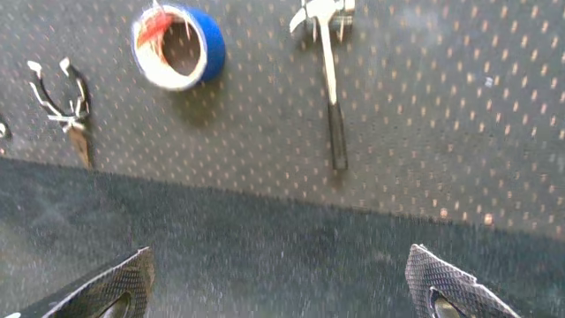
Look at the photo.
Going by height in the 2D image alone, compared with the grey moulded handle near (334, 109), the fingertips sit lower.
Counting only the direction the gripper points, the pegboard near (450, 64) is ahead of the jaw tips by 25 cm.
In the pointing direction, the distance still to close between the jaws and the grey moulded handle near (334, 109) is 27 cm.
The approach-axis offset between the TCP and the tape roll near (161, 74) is 28 cm.
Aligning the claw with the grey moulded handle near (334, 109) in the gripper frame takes 6 cm right and 4 cm down.
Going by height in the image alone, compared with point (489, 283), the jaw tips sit higher.
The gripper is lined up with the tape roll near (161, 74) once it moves 15 cm left and 0 cm up.
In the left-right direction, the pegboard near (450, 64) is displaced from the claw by 18 cm right.
